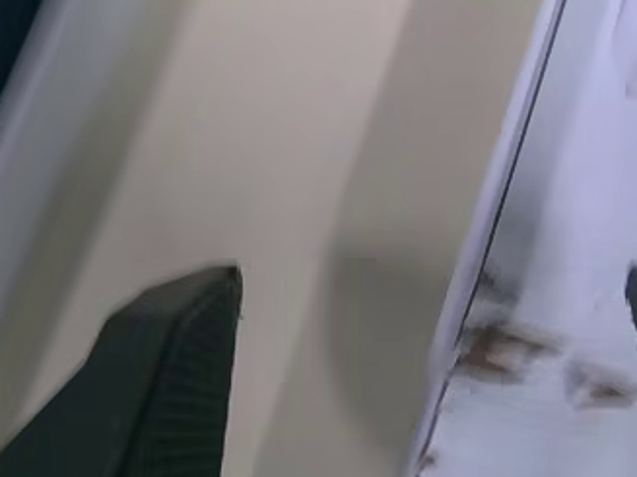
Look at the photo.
What is the true 3D distance from the surface at (107, 404) to the surface at (45, 313)?
Options: 5 centimeters | 8 centimeters
8 centimeters
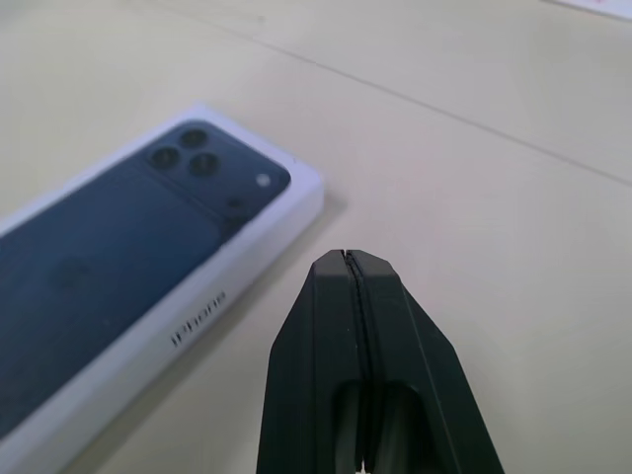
What is the true 3D distance from the surface at (554, 165) to the surface at (279, 218)?
Options: 10 centimeters | 16 centimeters | 6 centimeters
16 centimeters
